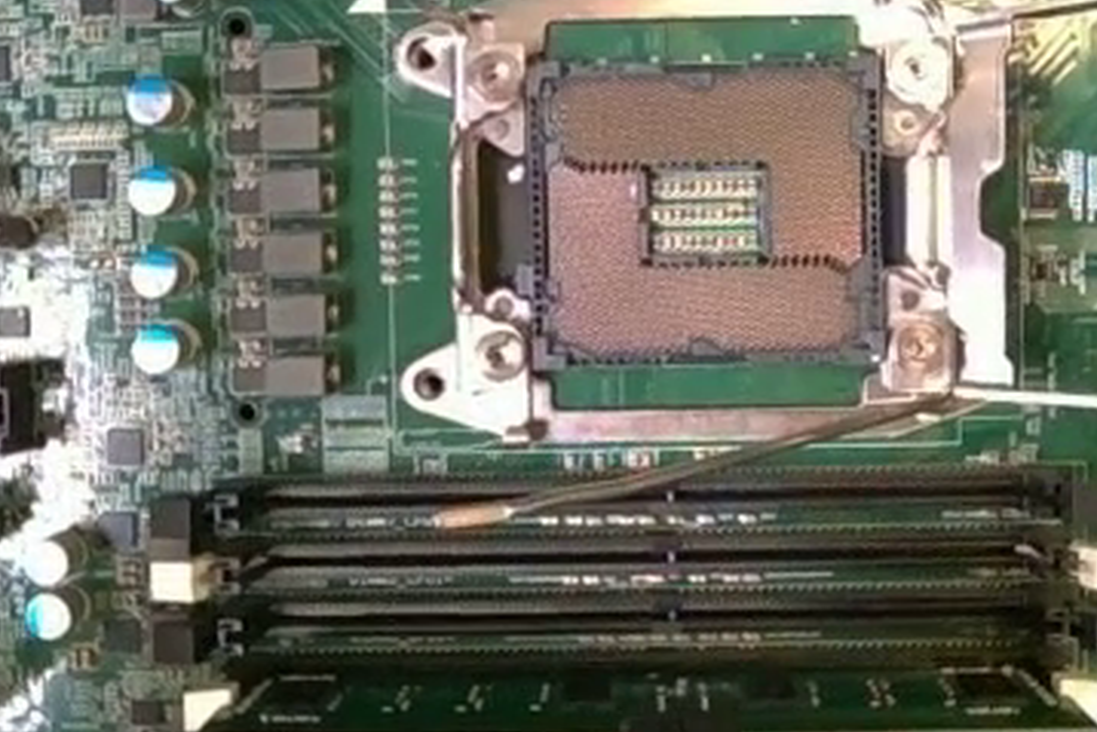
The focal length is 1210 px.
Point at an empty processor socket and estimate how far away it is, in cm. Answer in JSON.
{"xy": [709, 209], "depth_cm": 20.4}
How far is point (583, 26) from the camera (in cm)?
20.5
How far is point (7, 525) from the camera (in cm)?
21.1
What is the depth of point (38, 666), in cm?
21.2
